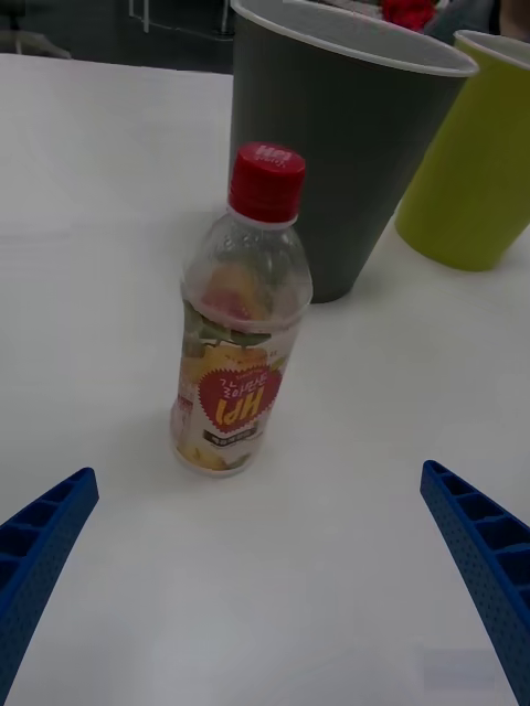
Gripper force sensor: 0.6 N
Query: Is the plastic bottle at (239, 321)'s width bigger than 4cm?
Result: yes
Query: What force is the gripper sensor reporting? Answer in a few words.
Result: 0.6 N
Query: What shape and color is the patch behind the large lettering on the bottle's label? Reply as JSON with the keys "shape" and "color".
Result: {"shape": "heart", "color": "red"}
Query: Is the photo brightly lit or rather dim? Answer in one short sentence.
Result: The photo is rather dim, with a soft, grayish look.
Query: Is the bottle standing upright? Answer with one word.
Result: Yes
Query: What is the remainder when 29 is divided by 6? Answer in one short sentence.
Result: The remainder is 5.
